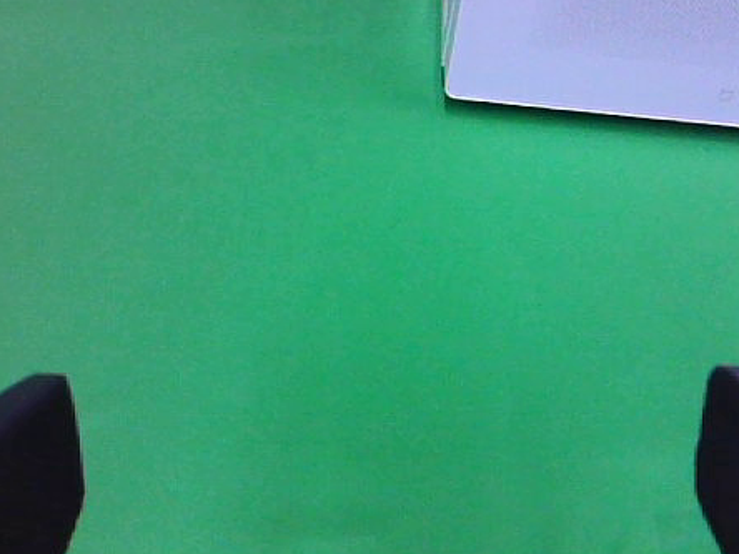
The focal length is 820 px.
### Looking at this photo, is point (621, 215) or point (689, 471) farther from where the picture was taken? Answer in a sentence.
I'd go with point (621, 215).

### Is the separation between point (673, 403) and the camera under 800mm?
yes

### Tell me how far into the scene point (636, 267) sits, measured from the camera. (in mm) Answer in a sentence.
It's roughly 462mm from the lens.

